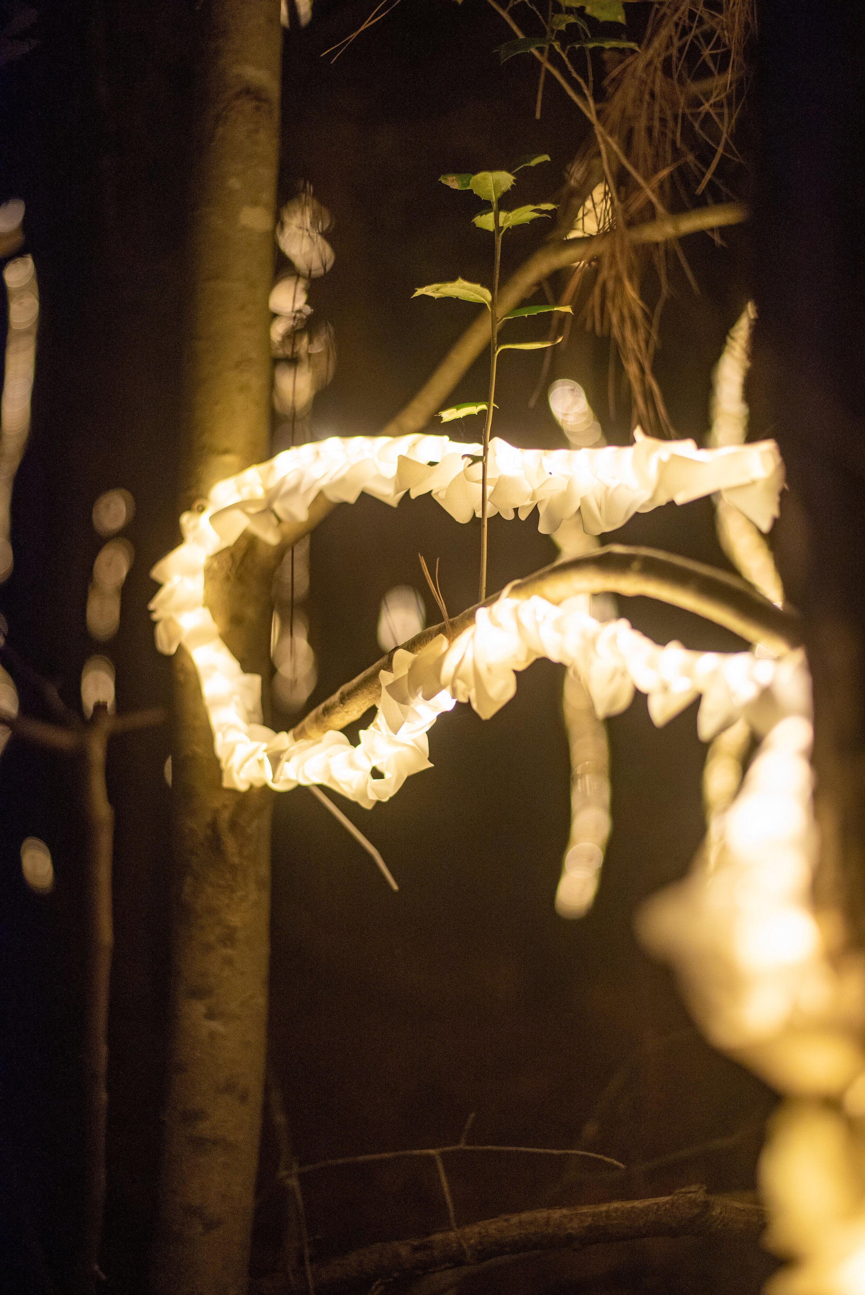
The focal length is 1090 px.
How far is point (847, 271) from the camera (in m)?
0.540
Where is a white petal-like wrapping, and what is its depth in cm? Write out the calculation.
Location: (456, 493)
Edges: (161, 644), (777, 468)
Span in the image = √((777 − 161)² + (644 − 468)²) = 641 px
Actual span ≈ 59.0 cm
Depth = focal length × actual span / span in the image = 1090 × 59.0 / 641 = 100.3 cm
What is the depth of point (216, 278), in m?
1.349
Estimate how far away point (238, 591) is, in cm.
133.6
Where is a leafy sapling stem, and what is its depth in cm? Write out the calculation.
Location: (490, 396)
Edges: (482, 599), (493, 191)
Span in the image = √((493 − 482)² + (599 − 191)²) = 408 px
Actual span ≈ 38.4 cm
Depth = focal length × actual span / span in the image = 1090 × 38.4 / 408 = 102.6 cm
